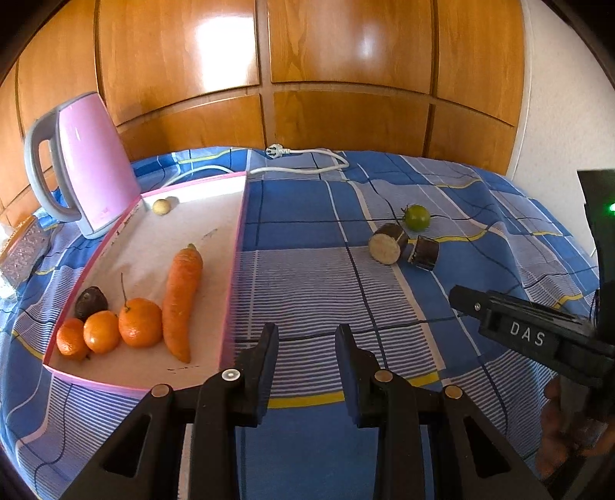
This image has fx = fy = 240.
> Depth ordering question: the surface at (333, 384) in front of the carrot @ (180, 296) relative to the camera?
yes
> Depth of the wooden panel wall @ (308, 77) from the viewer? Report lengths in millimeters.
Maybe 358 millimeters.
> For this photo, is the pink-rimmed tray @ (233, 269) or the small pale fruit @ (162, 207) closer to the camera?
It looks like the pink-rimmed tray is nearer.
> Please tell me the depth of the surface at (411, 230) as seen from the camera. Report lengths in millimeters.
That's 265 millimeters.
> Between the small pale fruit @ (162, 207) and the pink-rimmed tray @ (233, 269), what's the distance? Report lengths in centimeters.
approx 21.3 centimeters
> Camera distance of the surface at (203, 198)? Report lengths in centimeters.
Looks like 31.6 centimeters.
